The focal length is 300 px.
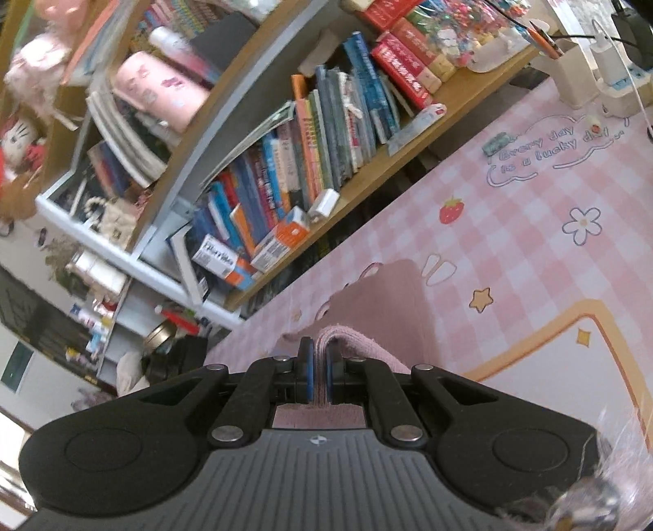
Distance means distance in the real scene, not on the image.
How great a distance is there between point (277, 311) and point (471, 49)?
1.950 ft

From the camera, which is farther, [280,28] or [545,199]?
[280,28]

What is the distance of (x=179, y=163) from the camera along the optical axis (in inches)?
19.95

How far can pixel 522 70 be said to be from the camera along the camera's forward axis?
0.437 meters

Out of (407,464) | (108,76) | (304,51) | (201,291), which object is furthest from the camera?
(201,291)

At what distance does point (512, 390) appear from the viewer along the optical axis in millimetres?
191

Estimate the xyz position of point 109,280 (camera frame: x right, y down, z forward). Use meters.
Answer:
(-0.528, 0.019, 0.647)

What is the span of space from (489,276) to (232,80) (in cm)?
43.4

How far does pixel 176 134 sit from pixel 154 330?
65.1cm

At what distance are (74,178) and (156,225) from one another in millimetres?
284

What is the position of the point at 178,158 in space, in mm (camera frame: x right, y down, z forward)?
(-236, -195, 456)

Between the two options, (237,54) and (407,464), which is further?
(237,54)

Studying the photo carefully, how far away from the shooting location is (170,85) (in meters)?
0.365

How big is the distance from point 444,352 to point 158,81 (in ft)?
1.733

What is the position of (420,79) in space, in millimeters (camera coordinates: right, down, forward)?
(183, -338, 436)

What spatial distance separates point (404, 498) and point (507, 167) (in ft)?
1.252

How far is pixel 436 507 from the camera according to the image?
0.116ft

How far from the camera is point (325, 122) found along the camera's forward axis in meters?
0.483

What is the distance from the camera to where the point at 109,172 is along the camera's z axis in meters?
0.522

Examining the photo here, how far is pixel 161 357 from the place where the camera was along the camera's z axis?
0.844 meters

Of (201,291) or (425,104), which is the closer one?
(425,104)

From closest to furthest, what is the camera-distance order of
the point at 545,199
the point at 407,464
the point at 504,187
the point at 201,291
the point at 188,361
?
the point at 407,464 < the point at 545,199 < the point at 504,187 < the point at 201,291 < the point at 188,361

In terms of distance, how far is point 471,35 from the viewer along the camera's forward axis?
313 millimetres
